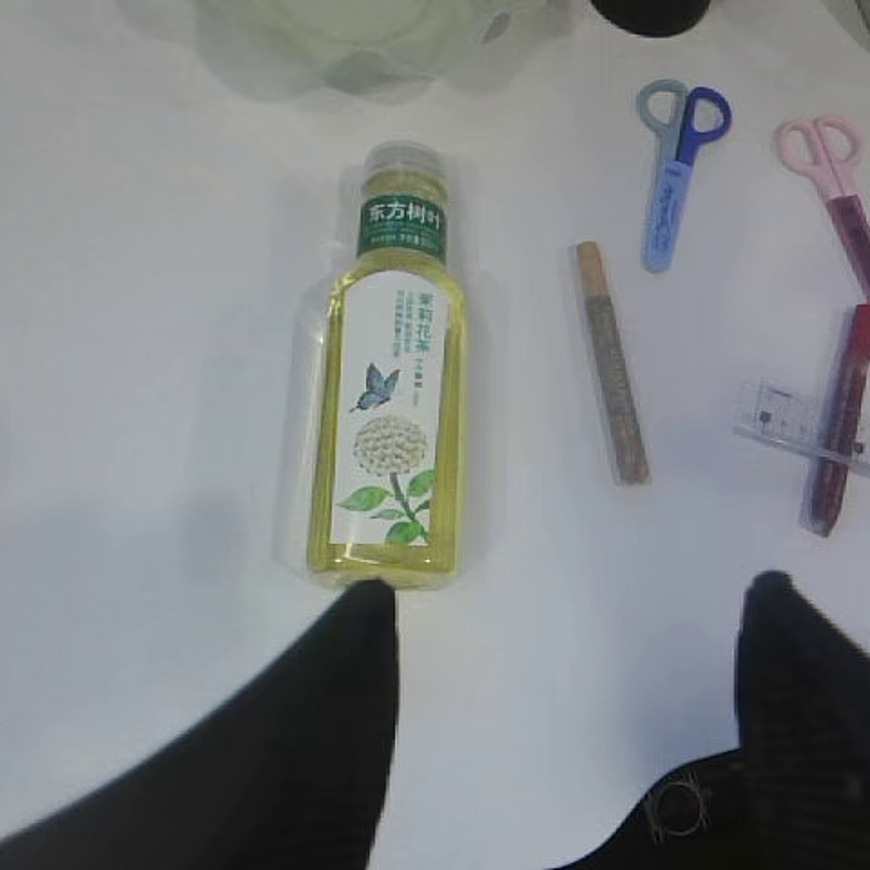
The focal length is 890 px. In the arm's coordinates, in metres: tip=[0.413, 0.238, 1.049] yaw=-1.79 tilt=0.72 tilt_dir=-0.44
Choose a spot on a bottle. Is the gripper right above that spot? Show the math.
Bottle: at (390, 463)
Where the gripper would land: (434, 690)
Gap right in the image ≈ -0.026 m
Gap up in the image ≈ 0.083 m
Image right, in the arm's axes = (cos(yaw), sin(yaw)) = (cos(-1.79), sin(-1.79)) = (-0.217, -0.976)
Image up, in the arm's axes = (-sin(yaw), cos(yaw)) = (0.976, -0.217)
Move = gap right × image right + gap up × image up = -0.026 × (-0.217, -0.976) + 0.083 × (0.976, -0.217) = (0.087, 0.007) m
Target = tip + move = (0.413, 0.238) + (0.087, 0.007) = (0.500, 0.245) m
Length of the move = √(0.087² + 0.007²) = 0.087 m
Lined up (within 0.02 m)? 0.087 ≥ 0.02, so no
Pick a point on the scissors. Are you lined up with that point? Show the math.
Scissors: at (680, 140)
Where the gripper would land: (434, 690)
Gap right in the image ≈ 0.120 m
Gap up in the image ≈ 0.292 m
Image right, in the arm's axes = (cos(yaw), sin(yaw)) = (cos(-1.79), sin(-1.79)) = (-0.217, -0.976)
Image up, in the arm's axes = (-sin(yaw), cos(yaw)) = (0.976, -0.217)
Move = gap right × image right + gap up × image up = 0.120 × (-0.217, -0.976) + 0.292 × (0.976, -0.217) = (0.259, -0.180) m
Target = tip + move = (0.413, 0.238) + (0.259, -0.180) = (0.672, 0.058) m
Length of the move = √(0.259² + (-0.180)²) = 0.315 m
Lined up (within 0.02 m)? 0.315 ≥ 0.02, so no
